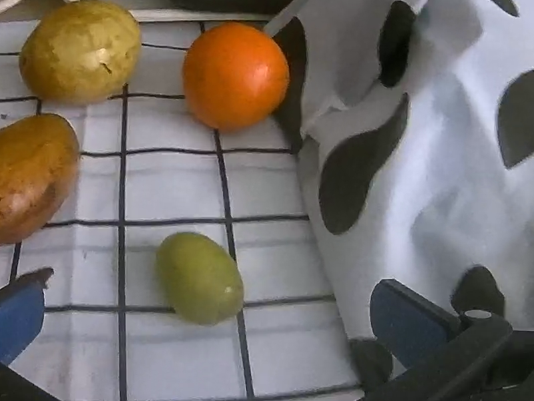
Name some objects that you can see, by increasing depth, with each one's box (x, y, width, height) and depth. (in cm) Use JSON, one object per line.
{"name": "green oval fruit", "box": [156, 232, 88, 93], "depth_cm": 17.6}
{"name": "orange fruit", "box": [182, 23, 107, 109], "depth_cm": 22.1}
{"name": "green oval fruit", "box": [19, 0, 122, 105], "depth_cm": 22.2}

